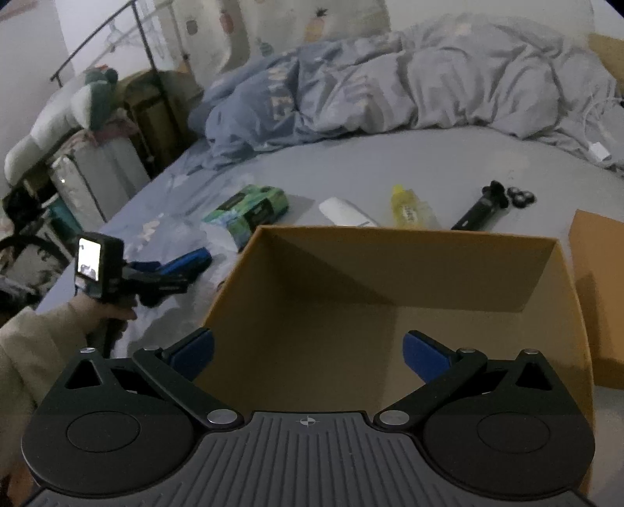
From where this photo was taken, how far away is the surface at (x=333, y=381)? I need it in cm. Return JSON.
Answer: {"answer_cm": 26.4}
How far does the surface at (x=545, y=173) lie from the point of view of this shot? I need it in cm. Return JSON.
Answer: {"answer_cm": 42.5}
Report the depth value at the surface at (x=397, y=242). I need it in cm. Return JSON.
Answer: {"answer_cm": 23.8}
Compute the depth of the surface at (x=303, y=32) in camera coordinates. I need it in cm. Return JSON.
Answer: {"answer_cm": 94.5}
Tell me how far into the scene the surface at (x=78, y=300) sits, measured from the camera. I need it in cm. Return JSON.
Answer: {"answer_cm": 26.5}
How far back from the lens is the surface at (x=217, y=81)? I need it in cm. Return JSON.
Answer: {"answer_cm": 108.7}
